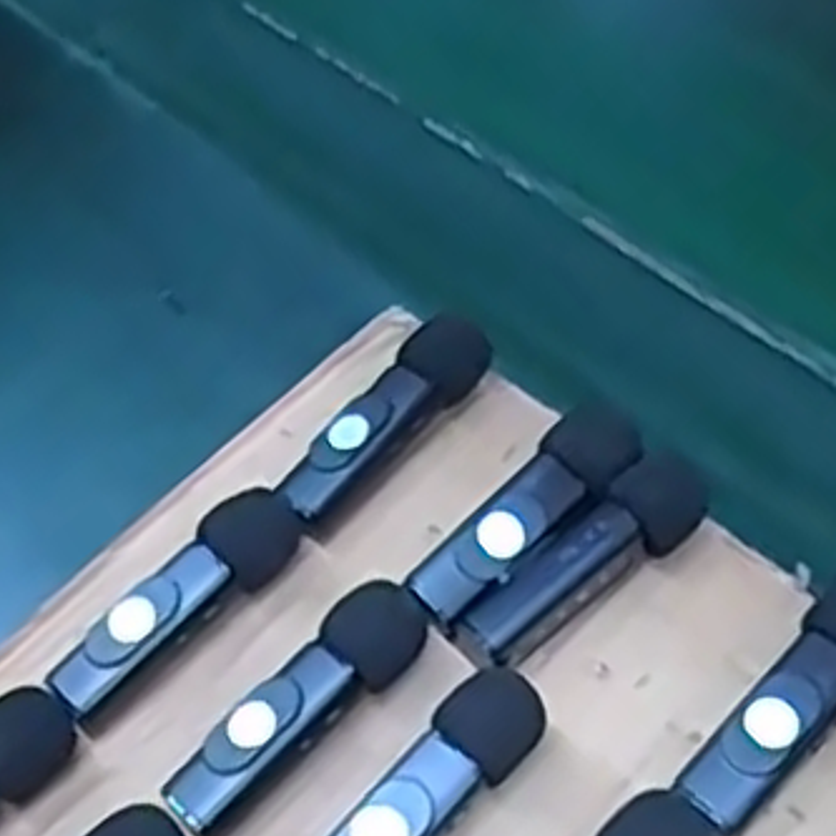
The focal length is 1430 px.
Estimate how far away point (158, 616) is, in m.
0.308
